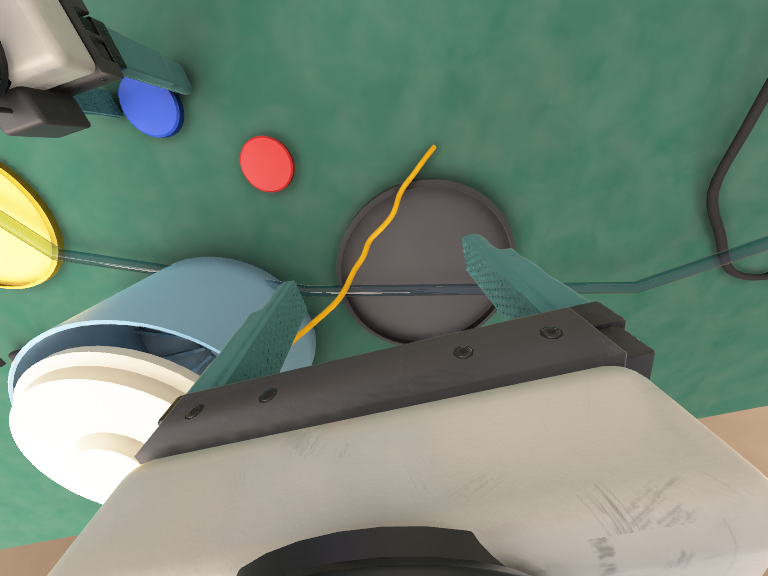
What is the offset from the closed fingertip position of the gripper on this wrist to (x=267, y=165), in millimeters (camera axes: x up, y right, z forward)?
(132, -131, 136)

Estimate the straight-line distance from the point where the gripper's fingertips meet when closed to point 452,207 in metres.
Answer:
0.21

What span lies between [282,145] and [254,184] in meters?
0.06

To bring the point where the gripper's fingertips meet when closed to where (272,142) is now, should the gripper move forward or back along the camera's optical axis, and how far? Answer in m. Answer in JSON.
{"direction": "forward", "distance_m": 0.126}

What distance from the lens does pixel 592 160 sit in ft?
1.11

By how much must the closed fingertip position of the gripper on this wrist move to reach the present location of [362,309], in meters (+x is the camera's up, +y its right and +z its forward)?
(-0.040, -0.029, 0.226)

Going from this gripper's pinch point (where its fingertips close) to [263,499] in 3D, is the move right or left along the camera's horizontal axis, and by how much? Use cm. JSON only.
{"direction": "left", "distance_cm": 1.8}

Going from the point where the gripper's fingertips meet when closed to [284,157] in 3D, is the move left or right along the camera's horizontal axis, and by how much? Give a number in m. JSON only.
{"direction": "left", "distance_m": 0.111}

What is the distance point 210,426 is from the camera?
6.7 centimetres

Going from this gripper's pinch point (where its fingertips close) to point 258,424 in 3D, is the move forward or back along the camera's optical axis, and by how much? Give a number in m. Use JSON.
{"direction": "back", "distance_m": 0.122}

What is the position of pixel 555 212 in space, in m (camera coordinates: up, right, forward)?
(0.098, 0.222, 0.363)

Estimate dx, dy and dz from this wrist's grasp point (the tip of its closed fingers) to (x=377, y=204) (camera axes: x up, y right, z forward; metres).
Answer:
(0.090, -0.005, 0.145)

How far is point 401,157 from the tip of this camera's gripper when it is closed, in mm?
207

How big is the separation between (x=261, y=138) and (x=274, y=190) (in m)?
0.06

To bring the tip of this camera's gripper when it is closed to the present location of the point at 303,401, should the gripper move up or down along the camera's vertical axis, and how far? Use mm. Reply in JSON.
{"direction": "down", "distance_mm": 35}

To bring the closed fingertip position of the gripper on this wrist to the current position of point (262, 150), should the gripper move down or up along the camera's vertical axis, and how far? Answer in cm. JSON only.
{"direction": "up", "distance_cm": 14.6}

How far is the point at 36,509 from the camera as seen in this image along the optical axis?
610mm

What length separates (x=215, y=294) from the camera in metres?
0.30

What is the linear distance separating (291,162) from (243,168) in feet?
0.18

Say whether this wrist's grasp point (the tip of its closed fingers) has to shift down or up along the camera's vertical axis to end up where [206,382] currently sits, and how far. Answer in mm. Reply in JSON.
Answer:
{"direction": "down", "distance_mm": 43}
